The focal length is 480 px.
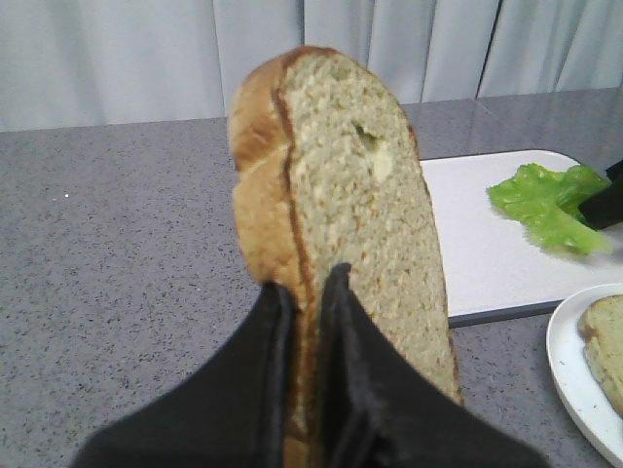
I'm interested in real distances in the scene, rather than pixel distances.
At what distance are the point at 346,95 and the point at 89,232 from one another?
0.39m

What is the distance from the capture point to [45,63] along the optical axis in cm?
60.3

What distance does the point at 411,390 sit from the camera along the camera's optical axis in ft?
0.25

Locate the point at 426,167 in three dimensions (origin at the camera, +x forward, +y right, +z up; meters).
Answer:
(0.561, 0.134, 0.053)

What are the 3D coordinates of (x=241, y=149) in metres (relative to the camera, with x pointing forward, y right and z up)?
(0.121, -0.018, 0.016)

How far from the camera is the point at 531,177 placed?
0.51 m

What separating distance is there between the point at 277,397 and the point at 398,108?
0.401ft

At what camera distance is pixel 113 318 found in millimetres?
371

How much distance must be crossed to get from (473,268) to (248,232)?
0.34m

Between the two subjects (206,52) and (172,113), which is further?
(172,113)

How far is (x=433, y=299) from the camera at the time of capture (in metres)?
0.18

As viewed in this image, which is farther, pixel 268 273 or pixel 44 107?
pixel 44 107

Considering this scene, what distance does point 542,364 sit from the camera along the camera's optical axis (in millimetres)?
341

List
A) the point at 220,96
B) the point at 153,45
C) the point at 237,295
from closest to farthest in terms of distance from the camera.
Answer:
1. the point at 237,295
2. the point at 153,45
3. the point at 220,96

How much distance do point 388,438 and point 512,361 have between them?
0.32 metres

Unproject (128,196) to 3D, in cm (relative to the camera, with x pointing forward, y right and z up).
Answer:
(51.4, -19.8, 1.7)

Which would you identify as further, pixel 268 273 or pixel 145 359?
pixel 145 359

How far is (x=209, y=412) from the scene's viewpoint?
6.5cm

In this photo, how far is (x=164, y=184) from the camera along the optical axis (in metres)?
0.53

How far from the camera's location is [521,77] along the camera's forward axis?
2.505ft

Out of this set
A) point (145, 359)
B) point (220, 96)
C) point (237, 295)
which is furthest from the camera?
point (220, 96)

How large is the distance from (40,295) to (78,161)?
0.23m

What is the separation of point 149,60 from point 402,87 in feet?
1.20
